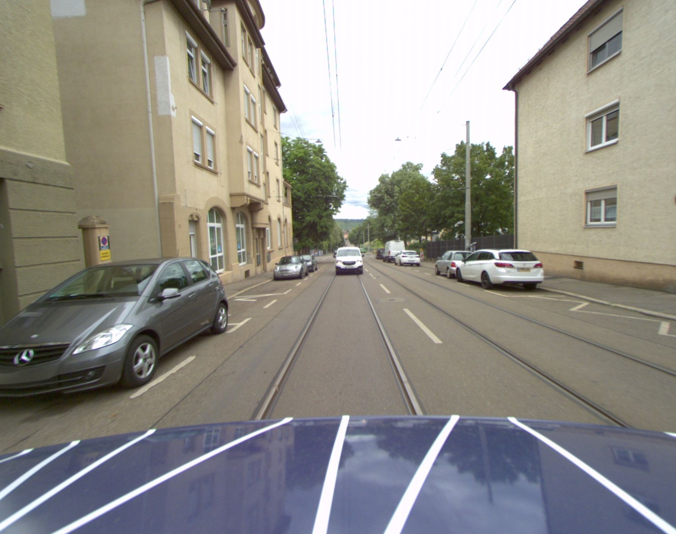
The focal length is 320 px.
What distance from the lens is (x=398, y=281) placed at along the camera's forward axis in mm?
15925

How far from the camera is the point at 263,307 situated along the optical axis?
10453 mm

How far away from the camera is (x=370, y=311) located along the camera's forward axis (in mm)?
8785

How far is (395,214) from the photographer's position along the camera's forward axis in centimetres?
5515

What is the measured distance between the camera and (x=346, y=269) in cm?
2045

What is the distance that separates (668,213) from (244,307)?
498 inches

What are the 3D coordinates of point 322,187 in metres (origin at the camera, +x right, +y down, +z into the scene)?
(-1.92, -10.10, 40.48)

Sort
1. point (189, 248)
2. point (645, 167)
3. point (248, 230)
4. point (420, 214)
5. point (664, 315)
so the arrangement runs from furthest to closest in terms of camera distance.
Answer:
point (420, 214), point (248, 230), point (189, 248), point (645, 167), point (664, 315)

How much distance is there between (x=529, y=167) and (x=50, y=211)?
1775cm

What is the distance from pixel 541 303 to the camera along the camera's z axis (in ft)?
29.6

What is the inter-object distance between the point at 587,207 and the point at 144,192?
53.0 feet

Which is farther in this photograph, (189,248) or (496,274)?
(189,248)

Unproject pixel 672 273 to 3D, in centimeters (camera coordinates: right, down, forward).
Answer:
(922, 18, 868)

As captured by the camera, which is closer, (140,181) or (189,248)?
(140,181)

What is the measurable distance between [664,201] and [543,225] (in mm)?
5633

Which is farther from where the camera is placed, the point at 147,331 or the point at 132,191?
the point at 132,191

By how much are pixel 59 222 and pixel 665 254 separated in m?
15.1

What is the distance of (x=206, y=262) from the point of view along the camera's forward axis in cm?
1401

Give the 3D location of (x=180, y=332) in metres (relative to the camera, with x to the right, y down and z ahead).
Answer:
(-2.37, 0.97, 5.00)

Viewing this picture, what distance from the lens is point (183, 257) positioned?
39.6 feet

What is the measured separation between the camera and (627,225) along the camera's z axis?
9.97 m

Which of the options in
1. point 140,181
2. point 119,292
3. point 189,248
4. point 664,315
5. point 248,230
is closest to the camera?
point 119,292

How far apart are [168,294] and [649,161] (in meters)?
13.0
